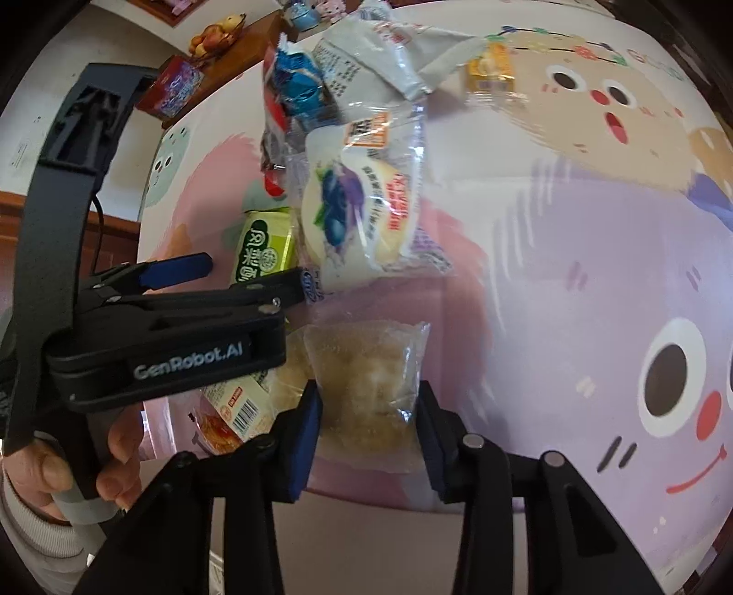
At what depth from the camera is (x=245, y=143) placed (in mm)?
185

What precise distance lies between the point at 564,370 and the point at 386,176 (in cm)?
11.8

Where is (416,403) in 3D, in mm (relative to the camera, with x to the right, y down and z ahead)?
(19, 35, 107)

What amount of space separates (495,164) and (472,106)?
0.146 ft

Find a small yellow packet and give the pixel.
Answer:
[490, 69]

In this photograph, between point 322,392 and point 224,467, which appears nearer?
point 224,467

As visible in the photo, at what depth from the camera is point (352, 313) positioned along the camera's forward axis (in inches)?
5.74

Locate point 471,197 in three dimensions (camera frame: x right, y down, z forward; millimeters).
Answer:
(52, -59, 125)

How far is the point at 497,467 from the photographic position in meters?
0.064

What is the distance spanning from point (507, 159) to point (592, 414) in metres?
0.138

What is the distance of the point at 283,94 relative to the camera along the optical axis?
0.312 feet

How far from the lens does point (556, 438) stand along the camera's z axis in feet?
0.347

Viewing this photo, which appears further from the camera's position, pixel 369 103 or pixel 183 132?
pixel 183 132

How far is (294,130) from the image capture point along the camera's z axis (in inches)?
4.20

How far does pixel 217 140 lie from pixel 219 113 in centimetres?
4.9

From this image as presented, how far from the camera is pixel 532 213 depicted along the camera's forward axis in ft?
0.373

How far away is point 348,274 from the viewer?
0.359ft

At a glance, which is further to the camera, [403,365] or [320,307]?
[320,307]
